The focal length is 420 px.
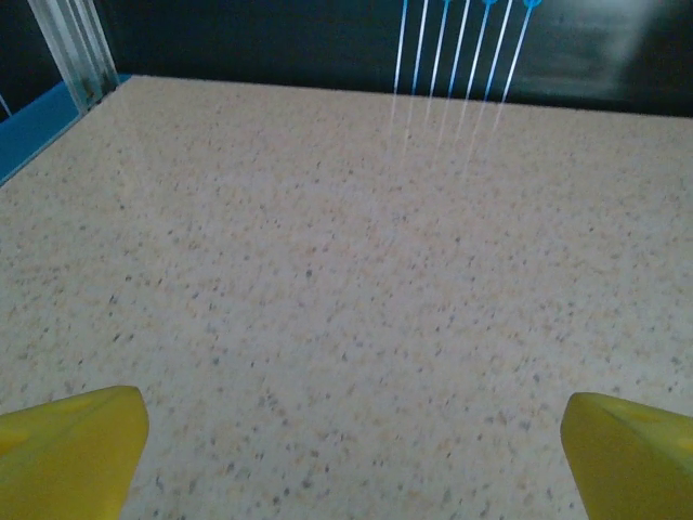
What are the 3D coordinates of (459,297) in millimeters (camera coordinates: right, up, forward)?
(61, -21, 229)

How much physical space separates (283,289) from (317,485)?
10.1 cm

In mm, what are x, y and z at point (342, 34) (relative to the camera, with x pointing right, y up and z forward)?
(-4, 217, 404)

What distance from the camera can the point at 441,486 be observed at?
0.527 ft

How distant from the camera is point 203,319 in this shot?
0.213 m

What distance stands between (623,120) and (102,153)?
0.453 metres

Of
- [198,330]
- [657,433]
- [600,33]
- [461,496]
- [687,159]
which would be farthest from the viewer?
[600,33]

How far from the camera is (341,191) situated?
0.294 m

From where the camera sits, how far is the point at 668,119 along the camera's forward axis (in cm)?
39.3

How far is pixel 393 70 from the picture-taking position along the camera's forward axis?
1.385 feet

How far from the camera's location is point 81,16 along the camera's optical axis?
0.405 m

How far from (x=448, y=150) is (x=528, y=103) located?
15.7 centimetres

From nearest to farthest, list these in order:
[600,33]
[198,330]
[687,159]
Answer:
[198,330] < [687,159] < [600,33]

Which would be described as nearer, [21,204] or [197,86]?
[21,204]

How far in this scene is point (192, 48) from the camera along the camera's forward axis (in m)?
0.431

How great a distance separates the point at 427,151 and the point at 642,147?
0.618 feet

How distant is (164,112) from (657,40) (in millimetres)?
450

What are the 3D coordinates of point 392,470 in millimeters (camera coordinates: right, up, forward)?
(18, -83, 165)

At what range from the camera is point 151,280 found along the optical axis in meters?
0.230

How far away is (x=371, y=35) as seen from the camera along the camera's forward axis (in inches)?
15.83

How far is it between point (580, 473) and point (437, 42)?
0.403 metres

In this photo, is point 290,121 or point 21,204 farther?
point 290,121

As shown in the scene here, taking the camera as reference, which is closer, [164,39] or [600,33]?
[600,33]
